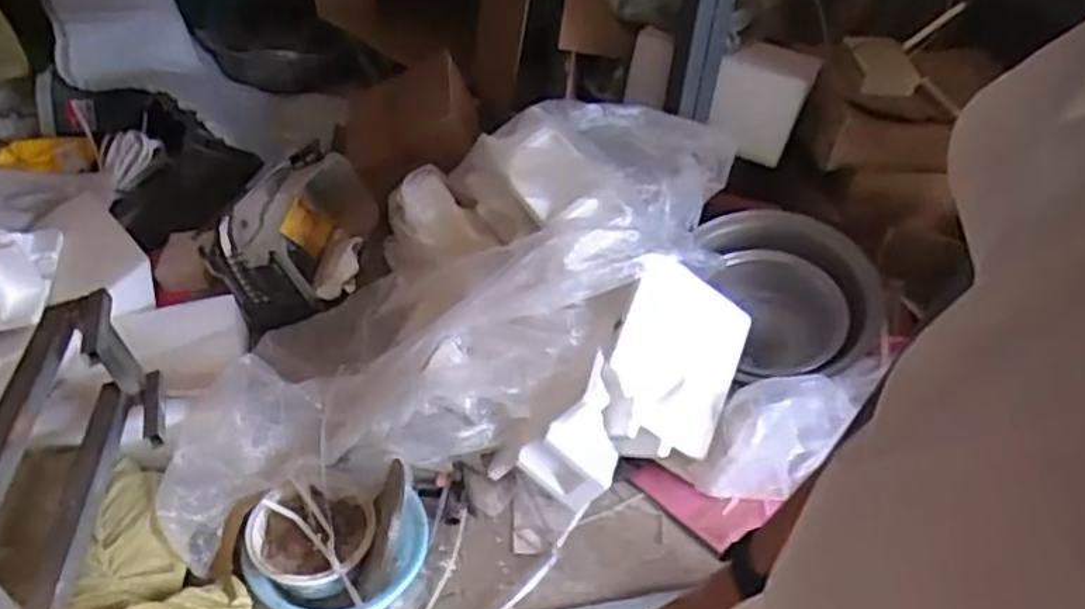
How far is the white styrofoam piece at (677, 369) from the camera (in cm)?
153.8
